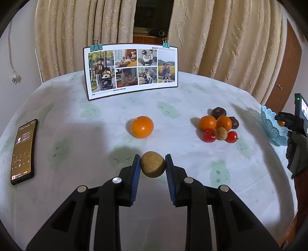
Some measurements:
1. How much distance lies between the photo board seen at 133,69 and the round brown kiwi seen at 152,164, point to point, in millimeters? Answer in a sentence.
In the real scene, the photo board seen at 133,69 and the round brown kiwi seen at 152,164 are separated by 278mm, point to point.
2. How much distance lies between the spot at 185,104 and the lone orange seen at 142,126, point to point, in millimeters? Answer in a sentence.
In the real scene, the spot at 185,104 and the lone orange seen at 142,126 are separated by 171mm, point to point.
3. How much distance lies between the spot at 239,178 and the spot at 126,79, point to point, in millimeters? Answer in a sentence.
In the real scene, the spot at 239,178 and the spot at 126,79 are separated by 352mm, point to point.
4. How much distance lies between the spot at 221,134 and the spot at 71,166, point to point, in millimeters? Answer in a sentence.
In the real scene, the spot at 221,134 and the spot at 71,166 are separated by 282mm, point to point.
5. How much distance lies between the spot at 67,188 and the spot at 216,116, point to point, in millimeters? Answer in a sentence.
In the real scene, the spot at 67,188 and the spot at 216,116 are separated by 346mm, point to point.
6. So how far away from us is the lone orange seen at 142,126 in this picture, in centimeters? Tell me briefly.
The lone orange seen at 142,126 sits 19cm from the camera.
